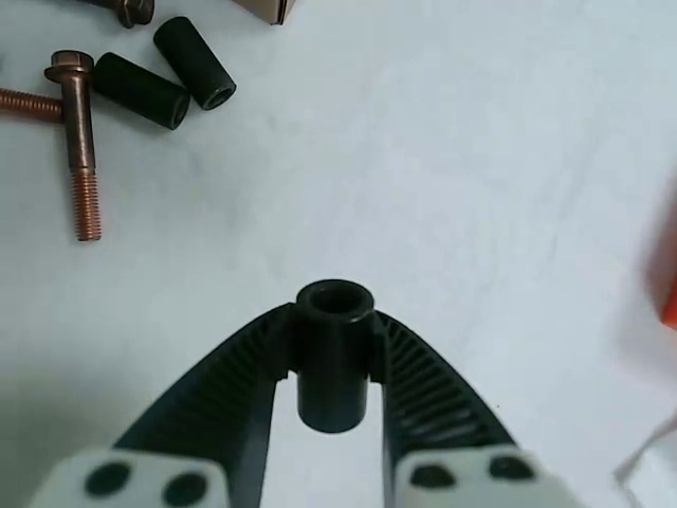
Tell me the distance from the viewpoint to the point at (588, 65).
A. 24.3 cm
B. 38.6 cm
A.
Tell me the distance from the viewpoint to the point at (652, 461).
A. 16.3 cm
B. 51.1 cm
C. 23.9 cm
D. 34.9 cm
C.
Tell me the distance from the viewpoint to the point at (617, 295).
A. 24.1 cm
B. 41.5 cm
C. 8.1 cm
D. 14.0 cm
A.
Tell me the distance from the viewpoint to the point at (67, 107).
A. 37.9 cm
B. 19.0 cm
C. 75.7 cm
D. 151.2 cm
B.
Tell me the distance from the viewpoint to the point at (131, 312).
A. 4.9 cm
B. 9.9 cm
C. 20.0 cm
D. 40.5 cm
C.
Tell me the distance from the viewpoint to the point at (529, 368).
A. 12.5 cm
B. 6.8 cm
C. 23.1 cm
C.
